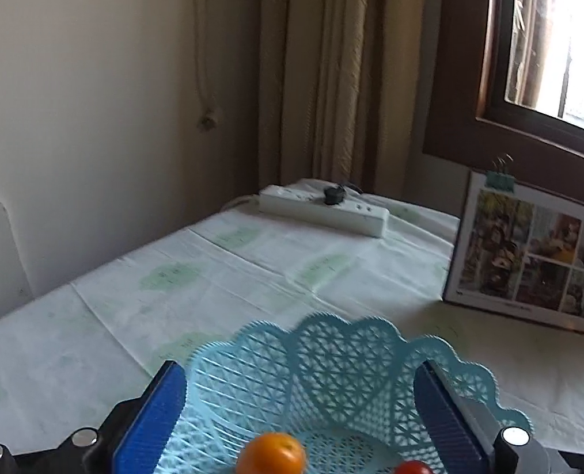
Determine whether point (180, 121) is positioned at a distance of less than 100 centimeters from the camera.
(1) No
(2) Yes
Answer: (2)
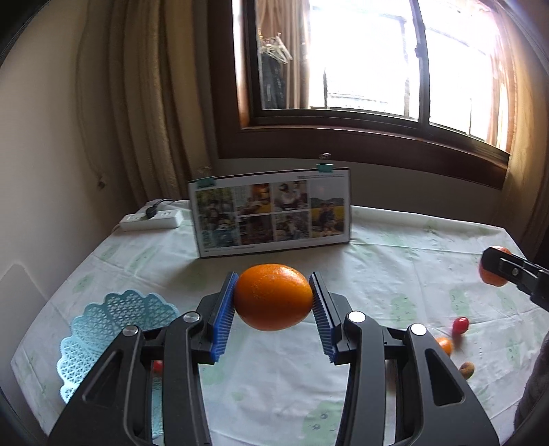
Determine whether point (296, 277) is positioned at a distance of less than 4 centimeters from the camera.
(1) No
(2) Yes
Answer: (1)
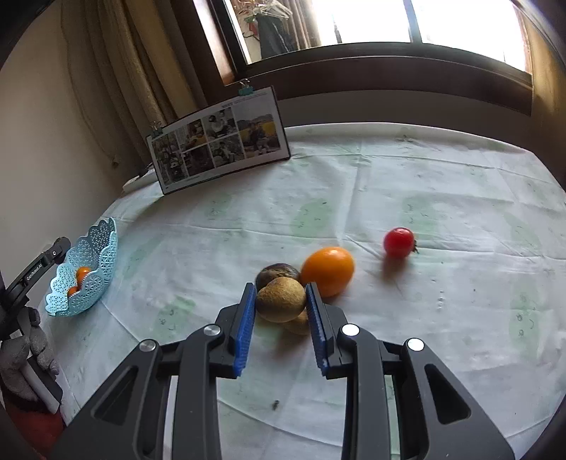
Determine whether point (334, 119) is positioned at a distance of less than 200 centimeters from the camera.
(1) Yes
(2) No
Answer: (1)
